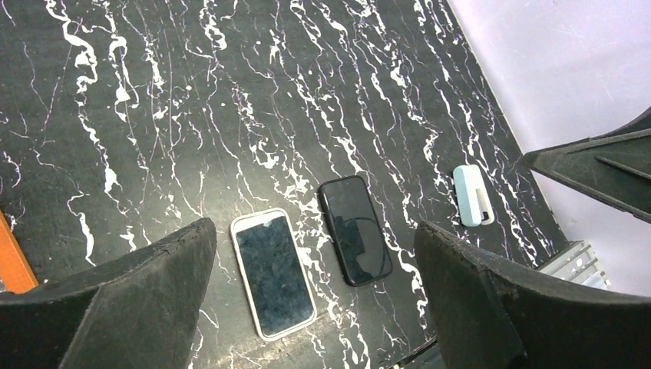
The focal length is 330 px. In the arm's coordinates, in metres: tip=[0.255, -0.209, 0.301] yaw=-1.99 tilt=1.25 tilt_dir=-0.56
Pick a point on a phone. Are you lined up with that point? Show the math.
Phone: at (279, 291)
Where the gripper would land if it went straight down: (221, 276)
Gap right in the image ~ 0.068 m
Gap up in the image ~ -0.017 m
Image right, in the arm's axes = (cos(yaw), sin(yaw)) = (cos(-1.99), sin(-1.99)) = (-0.407, -0.913)
Image up, in the arm's axes = (-sin(yaw), cos(yaw)) = (0.913, -0.407)
Move = gap right * image right + gap up * image up = 0.068 * (-0.407, -0.913) + (-0.017) * (0.913, -0.407) = (-0.043, -0.055) m
New position = tip + move = (0.255, -0.209) + (-0.043, -0.055) = (0.212, -0.264) m
Length of the move = sqrt((-0.043)**2 + (-0.055)**2) = 0.070 m
Lined up (within 0.02 m)? 0.070 >= 0.02, so no
